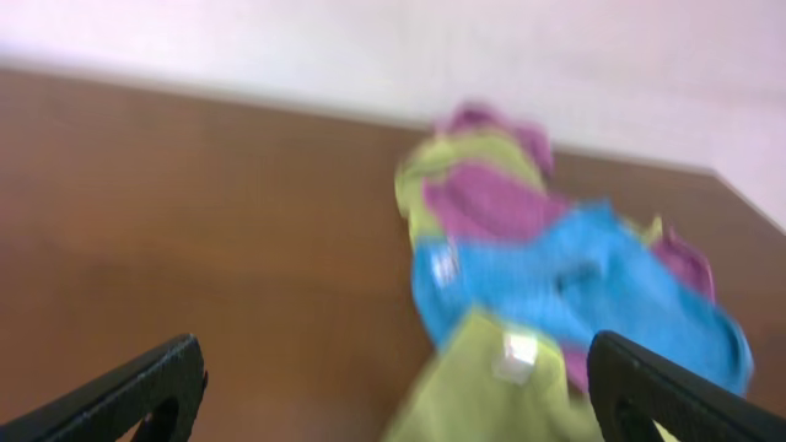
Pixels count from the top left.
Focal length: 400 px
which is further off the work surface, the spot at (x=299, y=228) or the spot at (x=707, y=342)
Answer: spot at (x=707, y=342)
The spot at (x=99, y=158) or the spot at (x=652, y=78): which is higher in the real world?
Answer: spot at (x=652, y=78)
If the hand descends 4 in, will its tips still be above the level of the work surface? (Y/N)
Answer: Y
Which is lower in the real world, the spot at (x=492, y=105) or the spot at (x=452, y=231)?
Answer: spot at (x=452, y=231)
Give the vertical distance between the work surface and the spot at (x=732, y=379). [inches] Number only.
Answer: 1.0
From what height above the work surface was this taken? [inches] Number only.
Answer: 10.5
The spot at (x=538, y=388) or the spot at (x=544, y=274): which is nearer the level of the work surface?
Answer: spot at (x=538, y=388)
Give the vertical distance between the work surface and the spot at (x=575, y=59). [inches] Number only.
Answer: 5.2
